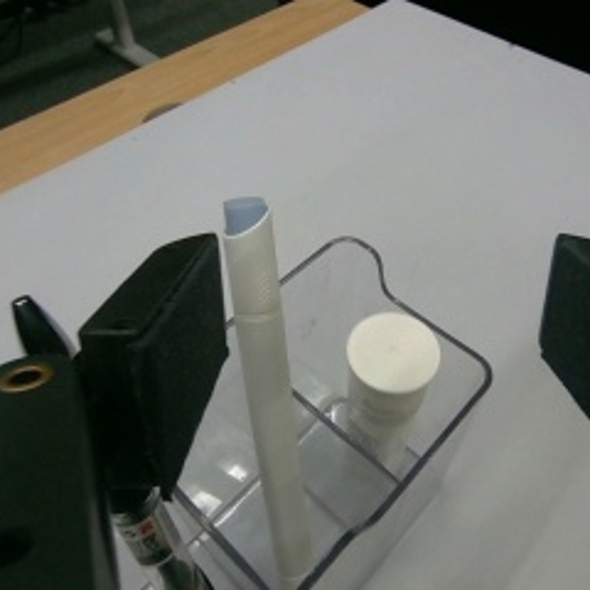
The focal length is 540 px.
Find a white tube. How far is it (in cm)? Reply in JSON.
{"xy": [249, 227], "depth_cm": 12.8}
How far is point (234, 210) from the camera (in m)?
0.13
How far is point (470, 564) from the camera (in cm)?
20.2
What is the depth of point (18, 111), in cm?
155.5
